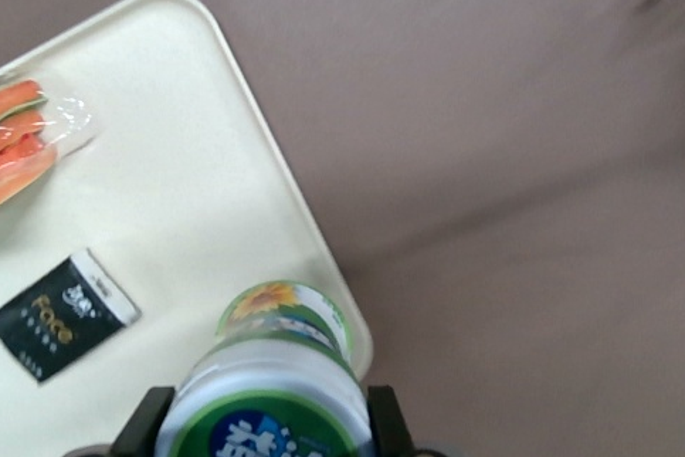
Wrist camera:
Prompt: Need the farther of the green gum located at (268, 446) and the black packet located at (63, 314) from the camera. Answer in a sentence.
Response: When the green gum located at (268, 446) and the black packet located at (63, 314) are compared by camera distance, the farther is the black packet.

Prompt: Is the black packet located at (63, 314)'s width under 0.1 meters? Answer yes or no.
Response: yes

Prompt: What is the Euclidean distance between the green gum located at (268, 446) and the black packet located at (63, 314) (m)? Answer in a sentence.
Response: From the green gum located at (268, 446) to the black packet located at (63, 314) it is 0.242 meters.

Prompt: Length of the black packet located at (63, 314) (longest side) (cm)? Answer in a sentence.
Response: The span of the black packet located at (63, 314) along its longest direction is 7.4 centimeters.

